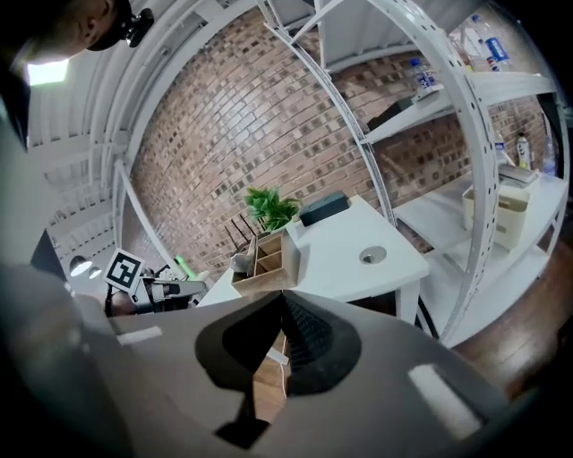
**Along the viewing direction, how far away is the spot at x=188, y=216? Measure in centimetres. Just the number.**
108.5

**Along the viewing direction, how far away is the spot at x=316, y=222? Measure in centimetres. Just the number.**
65.1

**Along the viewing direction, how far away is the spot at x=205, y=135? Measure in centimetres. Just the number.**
75.0

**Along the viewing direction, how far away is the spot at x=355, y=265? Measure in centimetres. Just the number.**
28.6

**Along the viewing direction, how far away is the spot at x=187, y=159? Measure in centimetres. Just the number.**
85.6

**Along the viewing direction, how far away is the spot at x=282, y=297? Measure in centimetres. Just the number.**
10.0

